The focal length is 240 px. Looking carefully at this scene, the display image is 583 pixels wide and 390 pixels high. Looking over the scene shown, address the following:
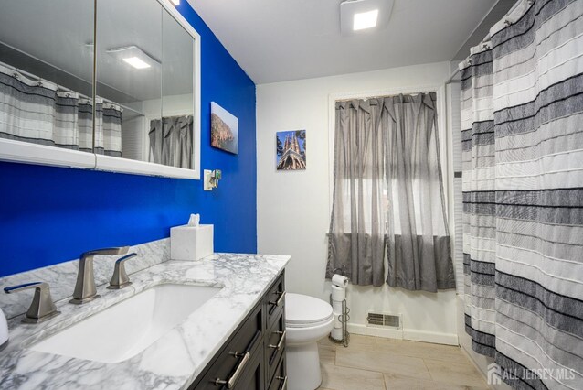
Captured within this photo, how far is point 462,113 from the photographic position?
67.9 inches

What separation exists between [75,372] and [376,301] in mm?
2199

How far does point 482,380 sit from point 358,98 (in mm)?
2382

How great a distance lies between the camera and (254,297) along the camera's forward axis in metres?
0.81

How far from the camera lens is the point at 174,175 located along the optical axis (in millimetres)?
1152

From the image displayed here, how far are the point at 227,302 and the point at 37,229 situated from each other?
627 mm

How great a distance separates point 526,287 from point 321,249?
1.46m

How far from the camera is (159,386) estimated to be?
424 millimetres

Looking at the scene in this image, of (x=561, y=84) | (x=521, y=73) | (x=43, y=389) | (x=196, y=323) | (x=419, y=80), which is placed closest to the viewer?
(x=43, y=389)

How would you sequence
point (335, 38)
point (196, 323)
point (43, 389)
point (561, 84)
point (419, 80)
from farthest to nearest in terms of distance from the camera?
point (419, 80), point (335, 38), point (561, 84), point (196, 323), point (43, 389)

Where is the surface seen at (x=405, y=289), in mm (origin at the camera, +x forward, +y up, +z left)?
(2137, -856, -1027)

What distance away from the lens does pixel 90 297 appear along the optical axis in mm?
773

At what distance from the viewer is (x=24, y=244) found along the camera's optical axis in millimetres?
702

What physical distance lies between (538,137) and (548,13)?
1.66 feet

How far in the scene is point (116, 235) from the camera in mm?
983

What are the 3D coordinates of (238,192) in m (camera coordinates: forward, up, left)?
(2.09, 0.02, 0.47)

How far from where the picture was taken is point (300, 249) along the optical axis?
2.37 metres

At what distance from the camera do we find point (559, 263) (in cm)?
92

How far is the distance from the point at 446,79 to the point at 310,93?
1189 millimetres

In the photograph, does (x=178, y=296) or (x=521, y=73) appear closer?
(x=178, y=296)

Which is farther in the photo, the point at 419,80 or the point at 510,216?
the point at 419,80

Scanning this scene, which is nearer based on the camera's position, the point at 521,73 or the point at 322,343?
the point at 521,73

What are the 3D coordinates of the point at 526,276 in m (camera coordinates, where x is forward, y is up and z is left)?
(1.12, -0.39, -1.12)
